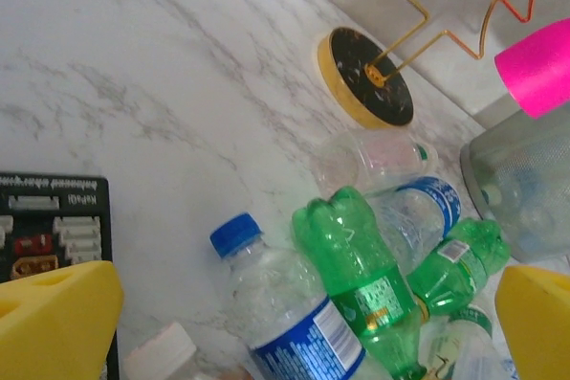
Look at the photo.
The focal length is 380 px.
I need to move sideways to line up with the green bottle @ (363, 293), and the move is 3.7 cm to the right.
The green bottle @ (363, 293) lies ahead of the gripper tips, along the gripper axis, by 11.0 cm.
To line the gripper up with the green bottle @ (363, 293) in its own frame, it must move 12.6 cm down.
